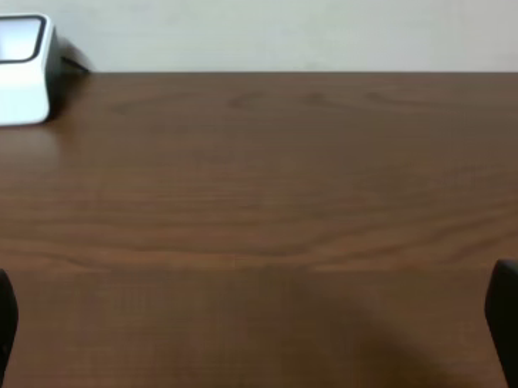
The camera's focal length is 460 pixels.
[request] quick check: the white barcode scanner seen at (9, 70) left or right of the tool tip
Use a full sentence.
[reply] For alignment with the white barcode scanner seen at (9, 70), the direction of travel is left.
[request] Is the gripper going to be short of the white barcode scanner seen at (9, 70) even after moving 80 centimeters in the direction it points? True or false?
[reply] False.
